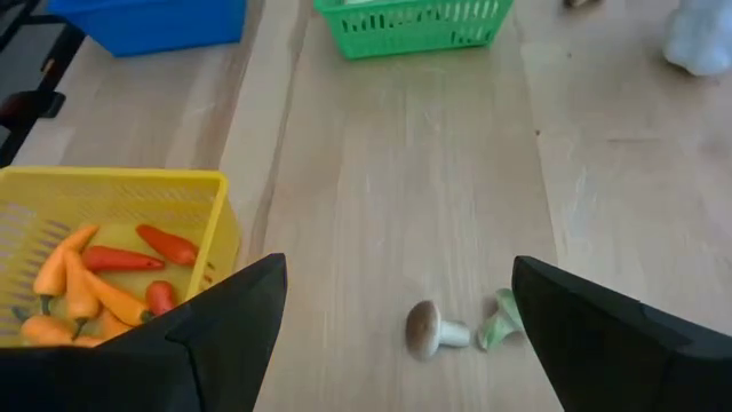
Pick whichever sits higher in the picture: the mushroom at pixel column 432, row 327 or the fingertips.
the fingertips
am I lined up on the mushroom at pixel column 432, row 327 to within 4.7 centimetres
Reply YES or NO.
NO
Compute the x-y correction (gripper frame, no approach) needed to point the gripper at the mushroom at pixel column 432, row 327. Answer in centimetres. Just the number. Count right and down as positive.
(2.3, 6.8)
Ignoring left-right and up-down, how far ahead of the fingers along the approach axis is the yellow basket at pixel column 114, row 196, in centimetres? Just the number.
12.4
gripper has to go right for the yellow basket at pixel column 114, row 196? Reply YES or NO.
NO
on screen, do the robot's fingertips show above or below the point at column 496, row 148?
below
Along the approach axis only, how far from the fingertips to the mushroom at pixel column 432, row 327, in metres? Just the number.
0.060
